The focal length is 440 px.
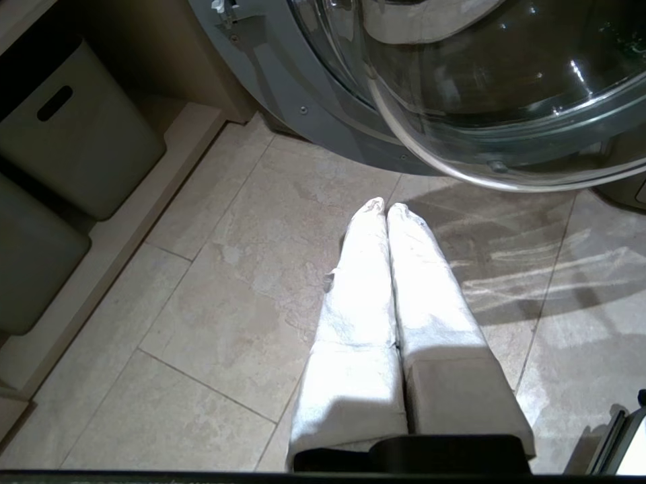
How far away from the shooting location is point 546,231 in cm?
78.7

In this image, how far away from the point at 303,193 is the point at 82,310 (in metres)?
0.530

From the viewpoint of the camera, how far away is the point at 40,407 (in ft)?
2.952

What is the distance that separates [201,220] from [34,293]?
36.1 cm

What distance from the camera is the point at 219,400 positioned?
2.627ft

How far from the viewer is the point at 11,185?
2.659ft

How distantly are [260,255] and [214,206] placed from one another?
0.191 metres

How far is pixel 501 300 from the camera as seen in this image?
749 millimetres

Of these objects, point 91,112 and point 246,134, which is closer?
point 91,112

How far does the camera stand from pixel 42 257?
0.898m

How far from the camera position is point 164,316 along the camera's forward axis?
91.8 cm

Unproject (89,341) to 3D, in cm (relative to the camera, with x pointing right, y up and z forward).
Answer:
(-48.8, -21.0, 93.9)

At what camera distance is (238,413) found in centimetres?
78.0

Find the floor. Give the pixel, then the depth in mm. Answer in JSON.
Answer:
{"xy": [218, 323], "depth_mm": 876}

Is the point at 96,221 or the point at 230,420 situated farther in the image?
the point at 96,221

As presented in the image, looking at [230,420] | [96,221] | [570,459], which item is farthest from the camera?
[96,221]

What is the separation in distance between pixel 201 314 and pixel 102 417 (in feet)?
0.860

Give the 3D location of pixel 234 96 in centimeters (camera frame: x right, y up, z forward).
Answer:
(-20.7, 34.5, 104.9)
